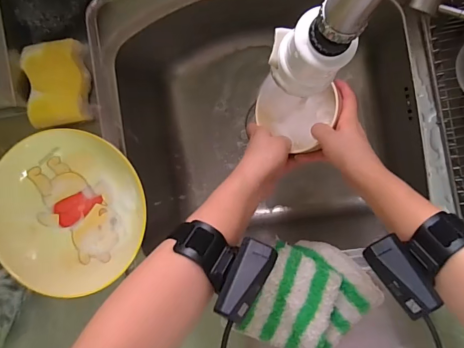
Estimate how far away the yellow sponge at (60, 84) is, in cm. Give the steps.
Edge pixels: (50, 42), (63, 126)
Physical size ≈ 10.8 cm
Size in the image = √((63 - 50)² + (126 - 42)²) = 85 px
Focal length ≈ 360 px
Distance from the camera = focal length × physical size / size in the image = 360 × 10.8 / 85 = 45.7 cm
